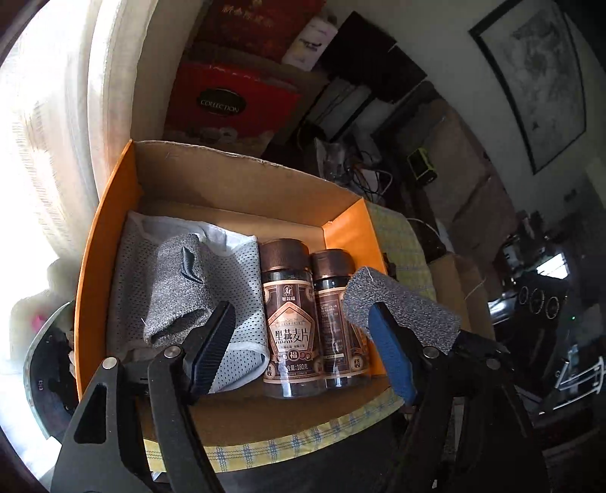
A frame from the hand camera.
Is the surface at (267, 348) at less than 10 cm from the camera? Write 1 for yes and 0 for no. 0
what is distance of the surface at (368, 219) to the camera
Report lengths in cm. 29.4 cm.
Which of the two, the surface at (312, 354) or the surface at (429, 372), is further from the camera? The surface at (312, 354).
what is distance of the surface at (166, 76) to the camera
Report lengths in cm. 23.9 cm.
